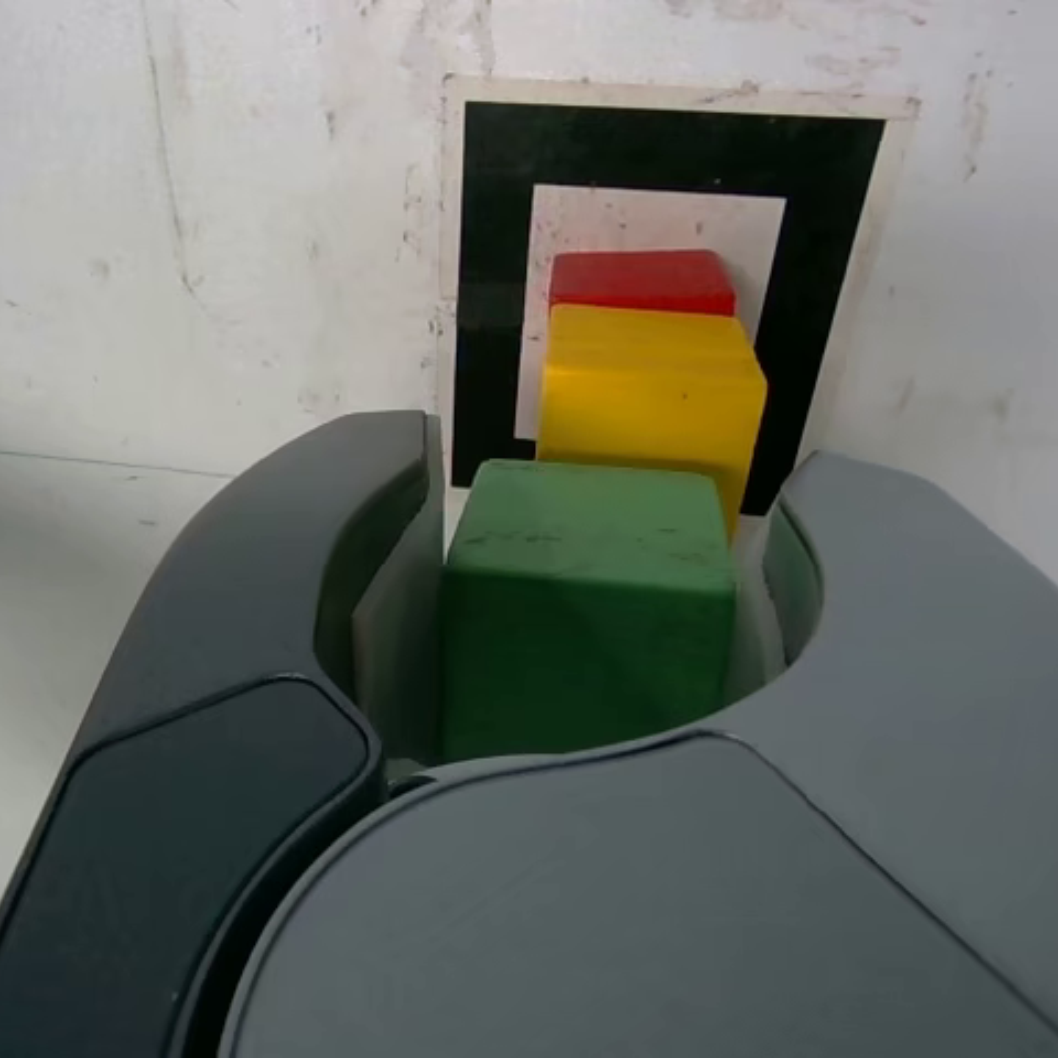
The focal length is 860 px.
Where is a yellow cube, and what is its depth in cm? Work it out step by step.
Pixel: (642, 386)
Opposite edges: (543, 399), (757, 430)
Span in the image = sqrt((757 - 543)^2 + (430 - 399)^2) = 216 px
True span: about 3.6 cm
Depth = focal length * true span / span in the image = 860 * 3.6 / 216 = 14.3 cm
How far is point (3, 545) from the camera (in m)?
0.305
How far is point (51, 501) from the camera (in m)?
0.290
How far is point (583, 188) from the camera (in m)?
0.209
